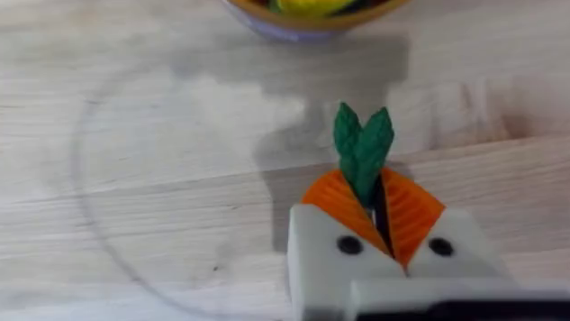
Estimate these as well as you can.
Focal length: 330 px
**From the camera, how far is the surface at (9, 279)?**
10.7 inches

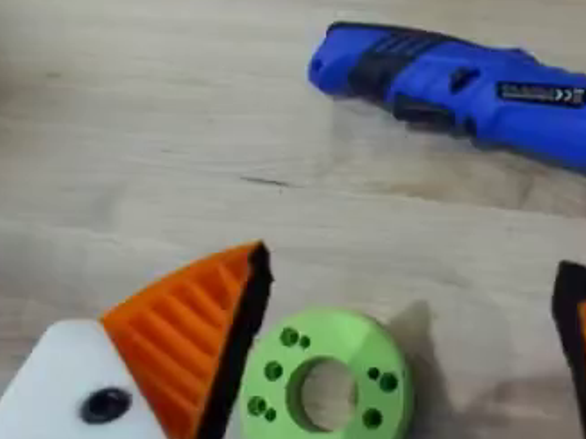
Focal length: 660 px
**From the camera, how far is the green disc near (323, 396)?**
13.5 inches

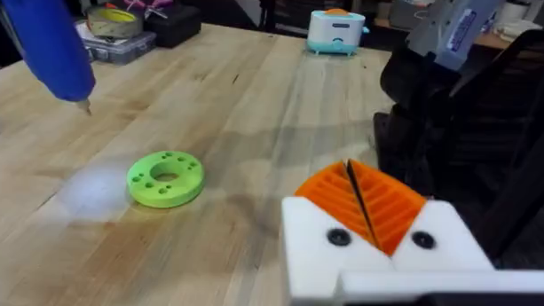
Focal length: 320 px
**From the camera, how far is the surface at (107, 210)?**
14.0 inches

